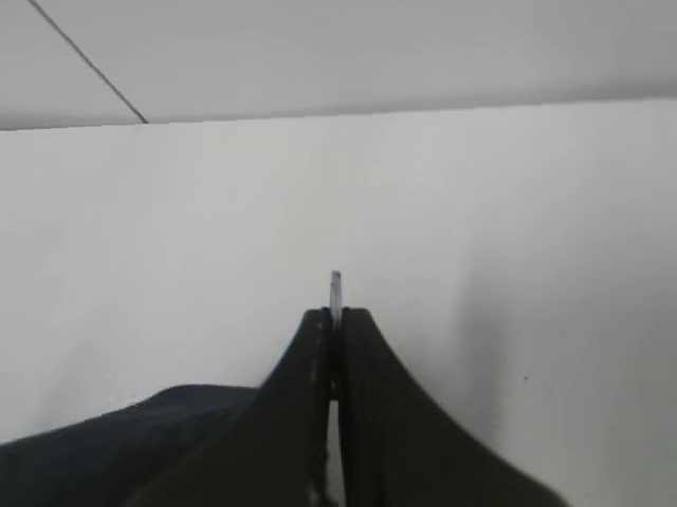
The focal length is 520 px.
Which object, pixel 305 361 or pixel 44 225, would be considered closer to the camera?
pixel 305 361

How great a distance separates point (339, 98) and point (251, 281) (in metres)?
0.149

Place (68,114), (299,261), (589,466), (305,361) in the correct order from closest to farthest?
(305,361), (589,466), (299,261), (68,114)

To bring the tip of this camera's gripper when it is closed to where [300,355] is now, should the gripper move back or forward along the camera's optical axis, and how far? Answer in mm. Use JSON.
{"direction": "back", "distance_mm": 27}

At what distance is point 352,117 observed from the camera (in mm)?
379

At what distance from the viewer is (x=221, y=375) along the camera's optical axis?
0.995 feet

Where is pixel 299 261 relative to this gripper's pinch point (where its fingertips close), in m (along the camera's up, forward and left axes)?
(0.008, 0.206, 0.025)

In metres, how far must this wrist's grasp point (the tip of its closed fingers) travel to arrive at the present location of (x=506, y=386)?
0.149

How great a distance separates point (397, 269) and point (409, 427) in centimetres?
22.7

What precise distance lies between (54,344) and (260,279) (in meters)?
0.162

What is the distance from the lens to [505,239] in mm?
283

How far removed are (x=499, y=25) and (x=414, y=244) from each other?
134 millimetres

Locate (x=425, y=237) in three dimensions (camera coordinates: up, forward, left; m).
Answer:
(-0.002, 0.303, -0.050)

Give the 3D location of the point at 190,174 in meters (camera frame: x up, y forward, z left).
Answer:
(0.047, 0.410, 0.118)

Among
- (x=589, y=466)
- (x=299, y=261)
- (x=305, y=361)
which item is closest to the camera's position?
(x=305, y=361)

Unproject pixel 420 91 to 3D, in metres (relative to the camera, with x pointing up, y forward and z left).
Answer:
(0.099, 0.358, -0.055)

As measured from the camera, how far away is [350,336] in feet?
0.331

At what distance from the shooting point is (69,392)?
0.341 metres

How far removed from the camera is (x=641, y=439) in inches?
8.25

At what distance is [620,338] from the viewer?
234 millimetres

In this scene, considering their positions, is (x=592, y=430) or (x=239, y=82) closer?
(x=592, y=430)

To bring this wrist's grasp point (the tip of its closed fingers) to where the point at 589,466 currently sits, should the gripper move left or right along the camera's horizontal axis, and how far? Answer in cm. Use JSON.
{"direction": "right", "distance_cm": 10.2}

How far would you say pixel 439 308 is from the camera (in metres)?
0.275

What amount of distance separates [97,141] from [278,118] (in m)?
0.191

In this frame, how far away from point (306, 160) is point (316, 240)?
7.1 centimetres

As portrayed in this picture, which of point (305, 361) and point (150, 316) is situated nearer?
point (305, 361)

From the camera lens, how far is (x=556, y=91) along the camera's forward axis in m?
0.331
